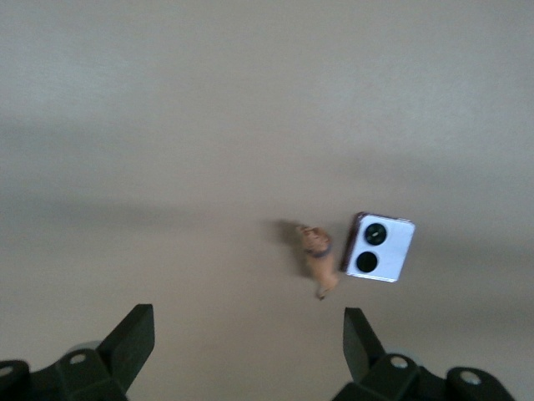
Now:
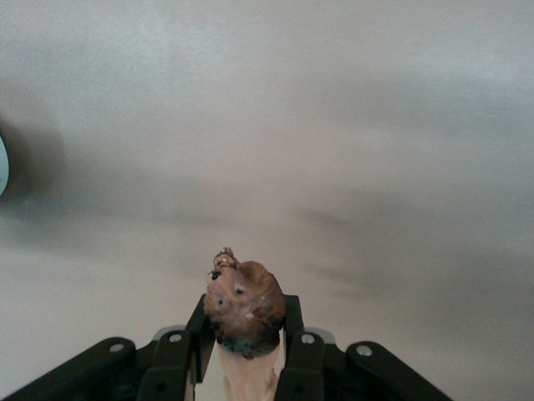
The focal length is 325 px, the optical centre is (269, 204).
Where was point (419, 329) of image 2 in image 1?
[182, 219]
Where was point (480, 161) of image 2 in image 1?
[189, 81]
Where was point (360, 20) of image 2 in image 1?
out of view
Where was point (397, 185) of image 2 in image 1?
[138, 100]
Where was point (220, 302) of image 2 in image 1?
moved
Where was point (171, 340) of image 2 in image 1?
on the gripper
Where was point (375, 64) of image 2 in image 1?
[105, 13]
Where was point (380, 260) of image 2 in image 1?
[140, 160]
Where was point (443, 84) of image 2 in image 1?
[152, 27]
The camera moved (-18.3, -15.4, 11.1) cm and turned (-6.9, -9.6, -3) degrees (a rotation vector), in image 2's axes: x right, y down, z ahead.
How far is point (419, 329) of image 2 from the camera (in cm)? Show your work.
Match in image 1: (182, 219)
Lens distortion: small
With the camera's turn undone = (182, 219) rotated by (6.9, 9.6, 3) degrees = (239, 177)
Parallax in x = 239 - 419 = -180 px
Pixels from centre = 239 - 269 = -30 px
Depth = (focal length × move right - pixels from centre × move ahead) / parallax = (325 × (-18.3) - (-30) × 11.1) / (-180) = (-5947.5 - (-333)) / (-180) = -5614.5 / (-180) = 31.2 cm
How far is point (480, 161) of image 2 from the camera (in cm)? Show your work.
Match in image 1: (189, 81)
Lens distortion: small
With the camera's turn undone = (189, 81) rotated by (6.9, 9.6, 3) degrees = (250, 35)
Parallax in x = 250 - 480 = -230 px
Pixels from centre = 250 - 269 = -19 px
Depth = (focal length × move right - pixels from centre × move ahead) / parallax = (325 × (-18.3) - (-19) × 11.1) / (-230) = (-5947.5 - (-210.9)) / (-230) = -5736.6 / (-230) = 24.9 cm
